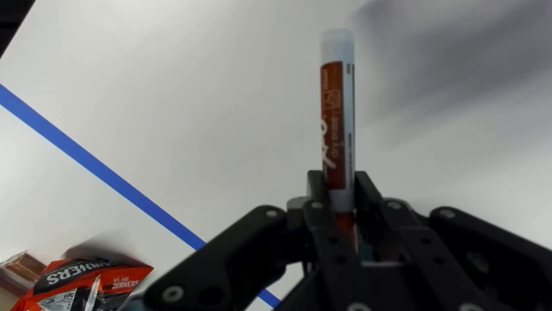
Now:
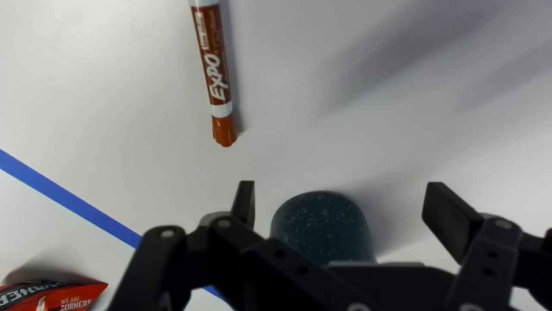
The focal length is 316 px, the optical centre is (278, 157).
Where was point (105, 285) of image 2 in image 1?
[151, 268]
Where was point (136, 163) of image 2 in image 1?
[197, 167]
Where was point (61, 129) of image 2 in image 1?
[133, 131]
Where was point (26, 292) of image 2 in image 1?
[84, 268]
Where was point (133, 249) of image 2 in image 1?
[182, 240]
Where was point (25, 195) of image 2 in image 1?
[93, 185]
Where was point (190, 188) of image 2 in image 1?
[243, 194]
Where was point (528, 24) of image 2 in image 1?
out of view
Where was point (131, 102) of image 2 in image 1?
[200, 113]
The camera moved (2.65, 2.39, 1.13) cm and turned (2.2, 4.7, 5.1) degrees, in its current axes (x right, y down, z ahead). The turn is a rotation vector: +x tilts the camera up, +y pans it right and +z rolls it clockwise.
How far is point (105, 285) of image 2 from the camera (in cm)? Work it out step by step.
Match in image 1: (151, 268)
Lens distortion: small
Corrected for the turn = (151, 268) rotated by (-2.2, -4.7, -5.1) degrees = (129, 299)
Parallax in x = 129 - 105 = 24 px
Pixels from centre = 129 - 278 = -149 px
Depth = (focal length * move right - pixels from centre * move ahead) / parallax = (316 * 2.65 - (-149) * 1.13) / 24 = (837.4 - (-168.37)) / 24 = 1005.77 / 24 = 41.9 cm
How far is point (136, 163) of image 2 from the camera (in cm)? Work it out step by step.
Match in image 1: (197, 167)
Lens distortion: small
Corrected for the turn = (197, 167) rotated by (-2.2, -4.7, -5.1) degrees = (170, 188)
Parallax in x = 170 - 136 = 34 px
Pixels from centre = 170 - 278 = -108 px
Depth = (focal length * move right - pixels from centre * move ahead) / parallax = (316 * 2.65 - (-108) * 1.13) / 34 = (837.4 - (-122.04)) / 34 = 959.44 / 34 = 28.2 cm
